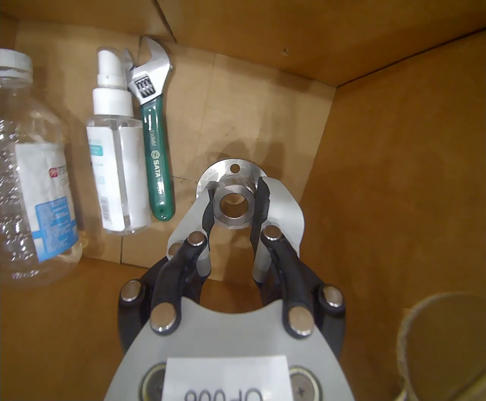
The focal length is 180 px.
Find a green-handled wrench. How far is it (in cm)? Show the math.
Pixel: (145, 79)
Edge pixels: (147, 62), (169, 219)
Apparent span = sqrt((169 - 147)^2 + (219 - 62)^2) = 159 px
True span ≈ 13.9 cm
Distance = focal length * true span / apparent span = 180 * 13.9 / 159 = 15.7 cm
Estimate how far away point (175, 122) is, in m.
0.17
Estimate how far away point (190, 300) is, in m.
0.06
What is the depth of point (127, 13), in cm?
10.9
